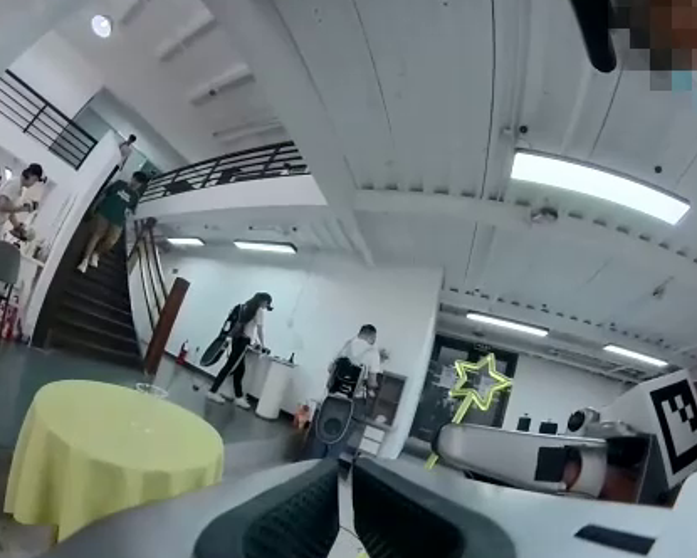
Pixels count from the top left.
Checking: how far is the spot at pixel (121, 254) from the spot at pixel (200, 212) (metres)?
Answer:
roughly 1.82 m
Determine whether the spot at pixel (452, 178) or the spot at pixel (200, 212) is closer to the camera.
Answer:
the spot at pixel (452, 178)
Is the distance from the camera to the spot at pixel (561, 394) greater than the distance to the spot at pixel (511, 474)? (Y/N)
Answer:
Y
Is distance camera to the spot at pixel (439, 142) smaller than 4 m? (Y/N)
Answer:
Y
